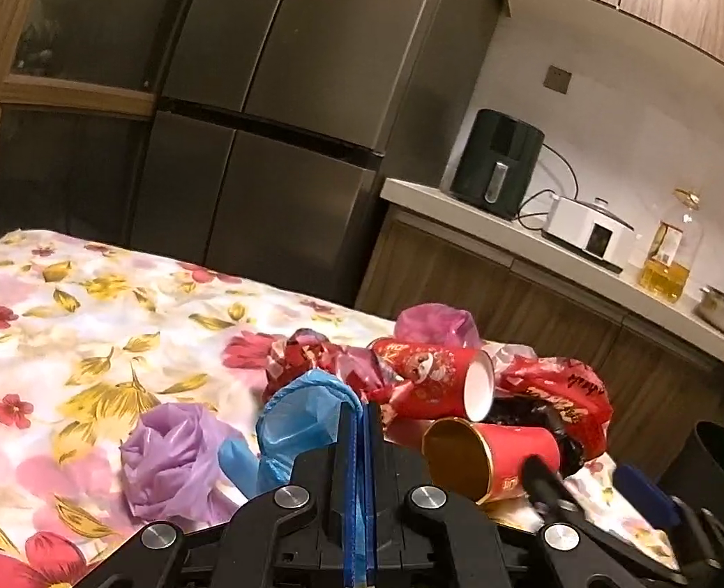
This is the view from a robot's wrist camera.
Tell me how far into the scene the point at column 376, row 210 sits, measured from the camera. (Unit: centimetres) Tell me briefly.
99.2 centimetres.
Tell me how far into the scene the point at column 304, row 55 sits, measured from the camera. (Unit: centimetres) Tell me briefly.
85.5 centimetres.
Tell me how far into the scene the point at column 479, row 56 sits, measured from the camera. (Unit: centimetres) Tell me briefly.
124.8 centimetres.
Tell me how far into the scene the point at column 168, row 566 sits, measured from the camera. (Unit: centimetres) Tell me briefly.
5.6 centimetres.
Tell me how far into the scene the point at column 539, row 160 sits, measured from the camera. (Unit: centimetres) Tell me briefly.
132.6 centimetres.
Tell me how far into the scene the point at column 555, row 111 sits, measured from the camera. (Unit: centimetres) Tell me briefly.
127.4 centimetres.
